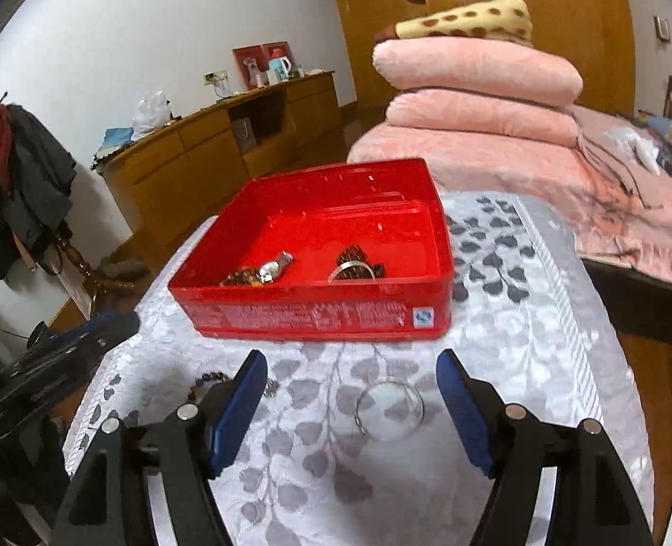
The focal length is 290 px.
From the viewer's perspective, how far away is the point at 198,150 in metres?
1.462

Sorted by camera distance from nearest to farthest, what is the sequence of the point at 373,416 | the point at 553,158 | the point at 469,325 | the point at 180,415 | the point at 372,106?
the point at 180,415 → the point at 373,416 → the point at 469,325 → the point at 553,158 → the point at 372,106

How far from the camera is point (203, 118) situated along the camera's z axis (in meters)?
1.420

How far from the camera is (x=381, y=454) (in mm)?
160

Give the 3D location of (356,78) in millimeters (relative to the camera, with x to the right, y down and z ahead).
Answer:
(246, -2656, 3308)

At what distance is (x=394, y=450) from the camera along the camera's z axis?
160mm

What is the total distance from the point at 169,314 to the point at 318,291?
8.97 inches

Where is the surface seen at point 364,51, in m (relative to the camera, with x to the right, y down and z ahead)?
(0.323, -2.914, 2.971)

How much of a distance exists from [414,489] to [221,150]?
1.877 meters

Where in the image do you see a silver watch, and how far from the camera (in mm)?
(271, 267), 320 mm

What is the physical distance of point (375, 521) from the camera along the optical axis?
126 millimetres

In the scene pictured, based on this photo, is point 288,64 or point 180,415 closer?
point 180,415

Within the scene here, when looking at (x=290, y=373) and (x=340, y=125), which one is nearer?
(x=290, y=373)

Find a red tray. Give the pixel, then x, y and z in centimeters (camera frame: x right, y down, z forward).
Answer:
(303, 315), at (-2.5, 3.2, 21.8)

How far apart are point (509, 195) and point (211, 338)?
424 mm

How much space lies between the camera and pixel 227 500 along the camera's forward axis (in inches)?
5.80

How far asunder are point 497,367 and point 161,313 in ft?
1.208

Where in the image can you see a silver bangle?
(389, 409)

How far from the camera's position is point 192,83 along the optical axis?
5.376 ft

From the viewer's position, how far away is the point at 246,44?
1895 mm
